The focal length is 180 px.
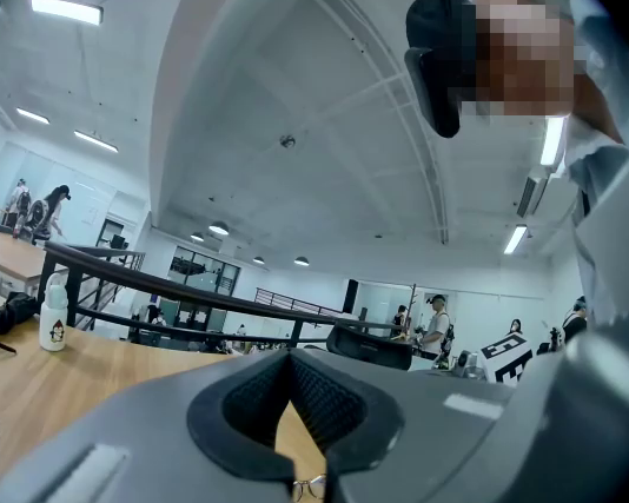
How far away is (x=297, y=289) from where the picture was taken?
18.635 ft

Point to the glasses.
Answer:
[310, 487]

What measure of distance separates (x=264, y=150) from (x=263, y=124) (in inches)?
22.55

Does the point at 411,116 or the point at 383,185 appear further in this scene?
the point at 383,185

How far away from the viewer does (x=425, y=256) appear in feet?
15.278

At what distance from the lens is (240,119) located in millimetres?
2369

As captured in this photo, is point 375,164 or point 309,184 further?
point 309,184

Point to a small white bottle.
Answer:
(53, 317)

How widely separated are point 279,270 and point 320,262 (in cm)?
143.3

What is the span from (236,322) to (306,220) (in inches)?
178.01

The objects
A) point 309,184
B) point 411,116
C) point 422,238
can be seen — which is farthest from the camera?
point 422,238

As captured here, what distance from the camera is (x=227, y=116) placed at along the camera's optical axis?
2.283m

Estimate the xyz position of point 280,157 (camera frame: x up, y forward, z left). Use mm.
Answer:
(1825, 3145, 601)

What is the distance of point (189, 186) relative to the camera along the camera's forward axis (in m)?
4.117

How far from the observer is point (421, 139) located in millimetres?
2246

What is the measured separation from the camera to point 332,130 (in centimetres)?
248.9

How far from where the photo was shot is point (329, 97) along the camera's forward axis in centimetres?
198.1

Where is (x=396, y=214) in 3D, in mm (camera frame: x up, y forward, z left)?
(899, 4234, -2025)

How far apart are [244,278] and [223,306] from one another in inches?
198.03
